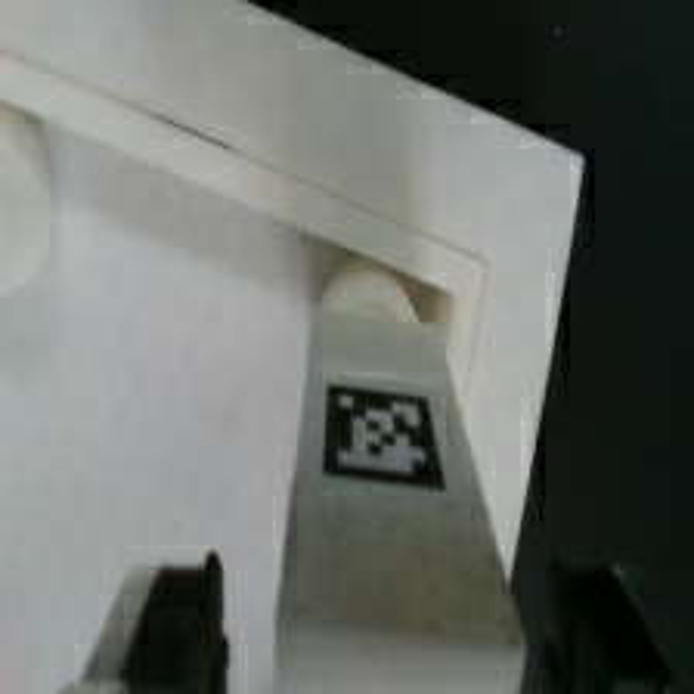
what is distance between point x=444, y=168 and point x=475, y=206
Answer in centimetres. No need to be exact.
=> About 1 cm
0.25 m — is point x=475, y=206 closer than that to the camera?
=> Yes
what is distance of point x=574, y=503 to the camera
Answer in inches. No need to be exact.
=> About 7 in
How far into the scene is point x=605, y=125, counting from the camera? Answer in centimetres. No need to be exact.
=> About 15 cm
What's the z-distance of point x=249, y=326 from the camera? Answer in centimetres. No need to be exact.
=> About 15 cm
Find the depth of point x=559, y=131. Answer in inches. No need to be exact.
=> About 6 in
